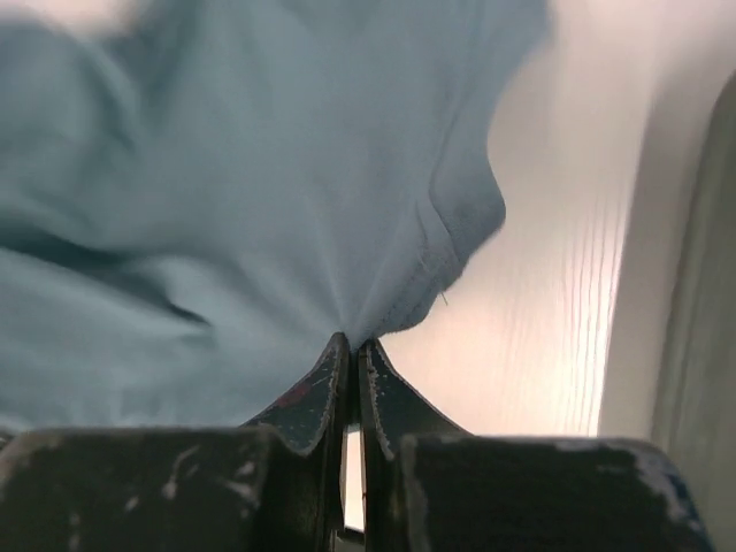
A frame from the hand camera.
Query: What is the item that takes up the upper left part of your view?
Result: A blue-grey piece of fabric
Query: Which one is more in the foreground, point 649,503 or point 530,230?
Result: point 649,503
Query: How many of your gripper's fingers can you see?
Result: Two
Query: What is the distance between point 649,503 and the point seen at 707,346, measured point to point?
Result: 29.5 cm
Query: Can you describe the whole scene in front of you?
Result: My two dark gripper fingers are at the bottom of the view, with their tips together at the edge of a rumpled blue-grey cloth. The cloth lies over a pale surface and has a stitched edge with a few loose threads. A grey-green object runs along the right side, and much of the view is blurry.
Query: How much farther from the camera is point 40,89 than the point seen at 707,346?
Result: 7.2 cm
